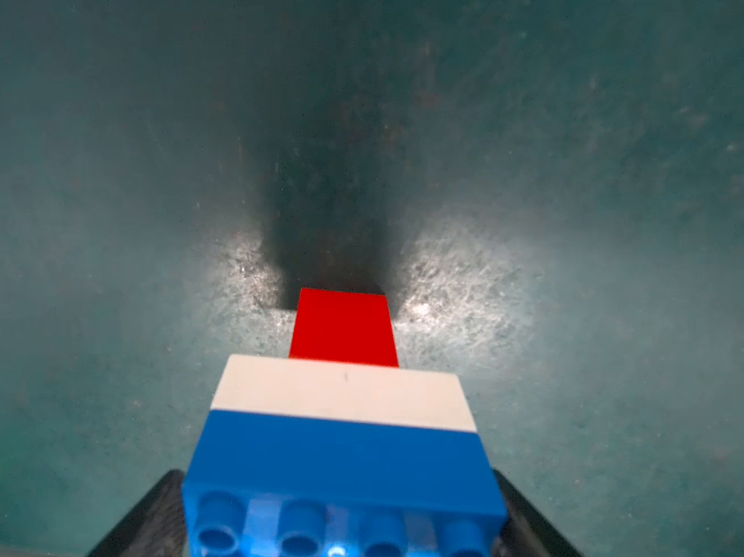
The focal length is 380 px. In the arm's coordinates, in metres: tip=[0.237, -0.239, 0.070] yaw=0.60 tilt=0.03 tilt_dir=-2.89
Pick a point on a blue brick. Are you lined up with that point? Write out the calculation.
Blue brick: pixel (343, 467)
Spot straight below the gripper: (332, 500)
Error right in the image ≈ 0.003 m
Error up in the image ≈ 0.024 m
Image right, in the arm's axes = (cos(yaw), sin(yaw)) = (cos(0.60), sin(0.60)) = (0.825, 0.565)
Image up, in the arm's axes = (-sin(yaw), cos(yaw)) = (-0.565, 0.825)
Move = error right × image right + error up × image up = 0.003 × (0.825, 0.565) + 0.024 × (-0.565, 0.825) = (-0.011, 0.021) m
New position = tip + move = (0.237, -0.239) + (-0.011, 0.021) = (0.226, -0.218) m
Length of the move = √((-0.011)² + 0.021²) = 0.024 m
Lined up (within 0.02 m)? 0.024 ≥ 0.02, so no
